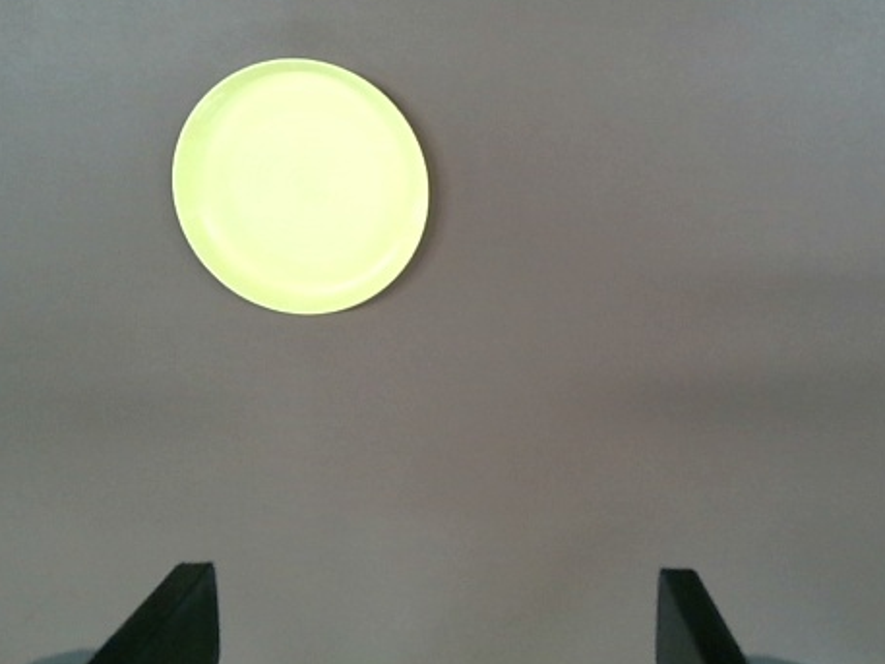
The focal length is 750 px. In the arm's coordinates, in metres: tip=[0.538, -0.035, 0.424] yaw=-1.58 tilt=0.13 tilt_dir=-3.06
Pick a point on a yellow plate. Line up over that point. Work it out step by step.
Yellow plate: at (299, 171)
Where the gripper would land: (468, 260)
Gap right in the image ≈ -0.124 m
Gap up in the image ≈ 0.070 m
Image right, in the arm's axes = (cos(yaw), sin(yaw)) = (cos(-1.58), sin(-1.58)) = (-0.009, -1.000)
Image up, in the arm's axes = (-sin(yaw), cos(yaw)) = (1.000, -0.009)
Move = gap right × image right + gap up × image up = -0.124 × (-0.009, -1.000) + 0.070 × (1.000, -0.009) = (0.071, 0.123) m
Goal = tip + move = (0.538, -0.035) + (0.071, 0.123) = (0.609, 0.088) m
Distance to move = √(0.071² + 0.123²) = 0.142 m
Lined up before the move (within 0.02 m)? 0.142 ≥ 0.02, so no
